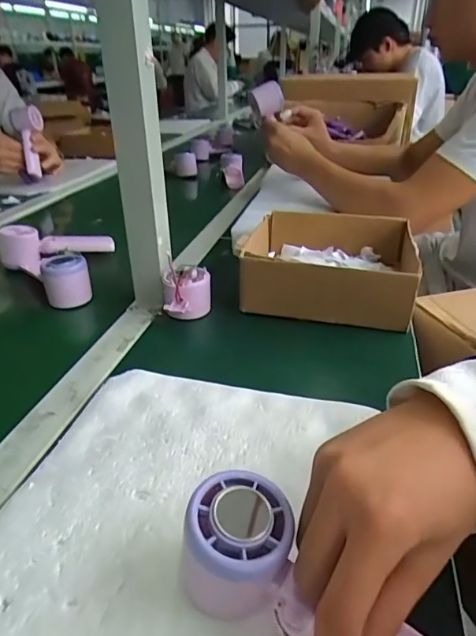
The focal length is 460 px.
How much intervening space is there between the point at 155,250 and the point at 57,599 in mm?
376

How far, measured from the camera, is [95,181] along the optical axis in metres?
1.055

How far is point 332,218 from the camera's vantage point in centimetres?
67.2

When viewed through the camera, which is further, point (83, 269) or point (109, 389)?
point (83, 269)

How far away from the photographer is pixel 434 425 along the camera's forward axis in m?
0.230

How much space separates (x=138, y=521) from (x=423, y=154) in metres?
1.084

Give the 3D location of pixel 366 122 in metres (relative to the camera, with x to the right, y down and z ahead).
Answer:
(0.391, -0.592, 1.407)

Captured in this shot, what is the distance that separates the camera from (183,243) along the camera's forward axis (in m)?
1.269

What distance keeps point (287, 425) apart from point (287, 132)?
64.9cm

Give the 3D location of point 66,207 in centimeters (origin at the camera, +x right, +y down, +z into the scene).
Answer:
(-40.3, -25.8, 109.0)

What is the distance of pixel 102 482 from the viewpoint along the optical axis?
327 millimetres

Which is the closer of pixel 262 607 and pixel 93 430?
pixel 262 607

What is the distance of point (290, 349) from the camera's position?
1.758 ft

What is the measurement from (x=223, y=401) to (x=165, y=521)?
0.416ft

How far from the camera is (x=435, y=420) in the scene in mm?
233

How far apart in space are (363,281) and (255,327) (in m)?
0.136

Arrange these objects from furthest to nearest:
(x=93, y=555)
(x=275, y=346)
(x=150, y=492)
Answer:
(x=275, y=346), (x=150, y=492), (x=93, y=555)

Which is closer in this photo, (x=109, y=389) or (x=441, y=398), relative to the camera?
(x=441, y=398)

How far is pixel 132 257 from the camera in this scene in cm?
56.4

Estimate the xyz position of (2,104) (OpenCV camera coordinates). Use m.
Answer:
(-0.604, -0.547, 1.189)

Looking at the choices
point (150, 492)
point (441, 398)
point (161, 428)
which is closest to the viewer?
point (441, 398)

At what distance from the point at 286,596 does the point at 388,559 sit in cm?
6.1

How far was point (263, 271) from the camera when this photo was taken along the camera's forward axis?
0.523 m
